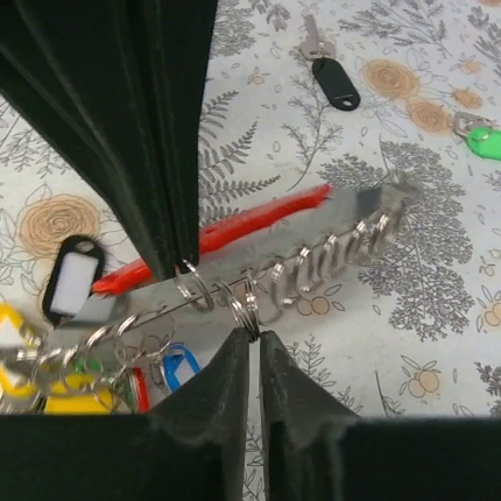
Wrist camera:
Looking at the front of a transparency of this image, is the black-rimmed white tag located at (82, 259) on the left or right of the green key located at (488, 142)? left
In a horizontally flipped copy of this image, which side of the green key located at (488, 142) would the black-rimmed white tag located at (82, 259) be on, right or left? right
